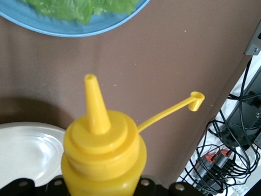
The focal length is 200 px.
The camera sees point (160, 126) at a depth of 41.7 cm.
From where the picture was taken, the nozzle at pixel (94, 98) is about 9.5 cm away.
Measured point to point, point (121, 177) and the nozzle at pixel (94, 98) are 4.0 cm apart.
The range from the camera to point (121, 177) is 9.8 cm.
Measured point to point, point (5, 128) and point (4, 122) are 2.2 cm apart.
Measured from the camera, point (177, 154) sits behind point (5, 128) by 32.0 cm.
